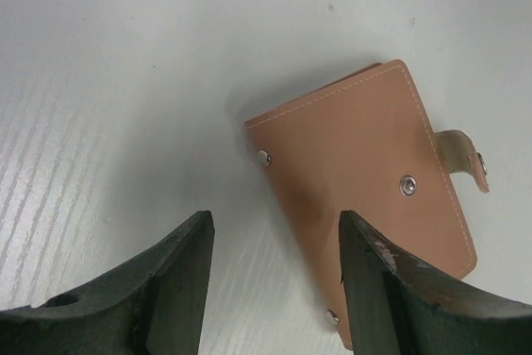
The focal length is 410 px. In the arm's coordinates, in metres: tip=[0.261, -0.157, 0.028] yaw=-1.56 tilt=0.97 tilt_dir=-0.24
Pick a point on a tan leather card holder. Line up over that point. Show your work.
Tan leather card holder: at (353, 154)
Spot straight below the gripper: (259, 216)
Error right in the image ≈ 0.035 m
Error up in the image ≈ 0.026 m
Image right, in the arm's axes = (cos(yaw), sin(yaw)) = (cos(-1.56), sin(-1.56)) = (0.011, -1.000)
Image up, in the arm's axes = (-sin(yaw), cos(yaw)) = (1.000, 0.011)
Move = error right × image right + error up × image up = 0.035 × (0.011, -1.000) + 0.026 × (1.000, 0.011) = (0.026, -0.035) m
Goal = tip + move = (0.261, -0.157) + (0.026, -0.035) = (0.287, -0.192) m
Distance to move = √(0.026² + (-0.035)²) = 0.044 m
Lined up already (within 0.02 m)? 0.044 ≥ 0.02, so no
